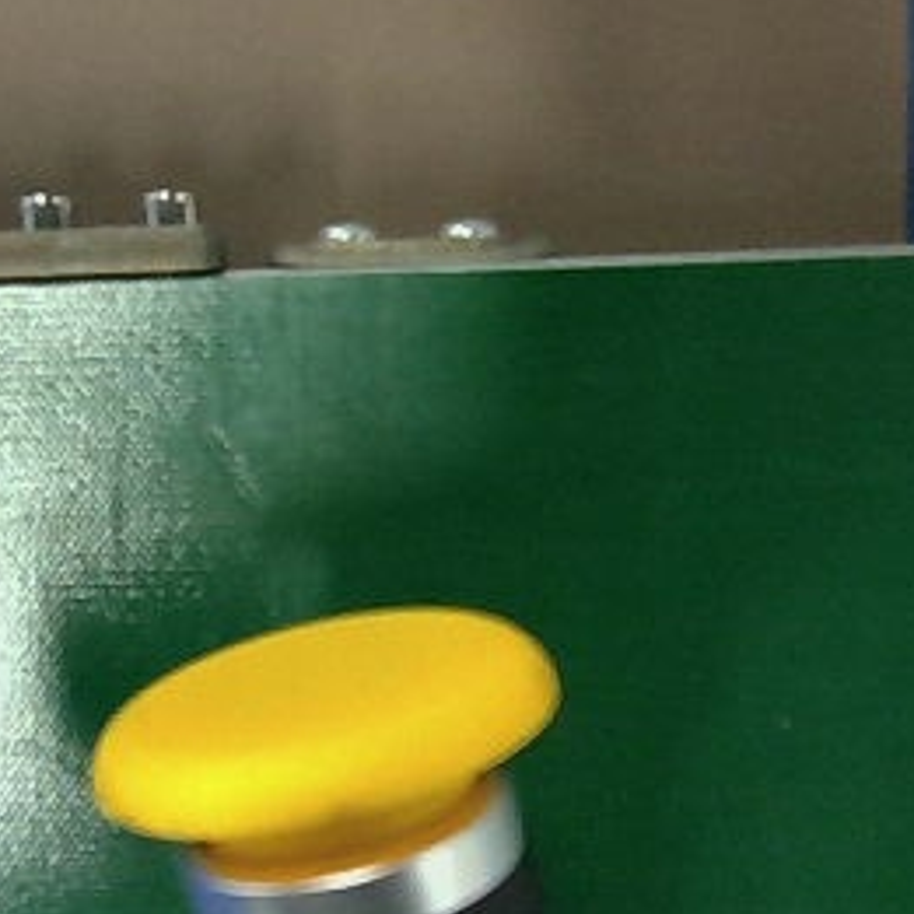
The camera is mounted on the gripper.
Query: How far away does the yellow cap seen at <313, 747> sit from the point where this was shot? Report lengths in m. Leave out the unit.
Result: 0.136
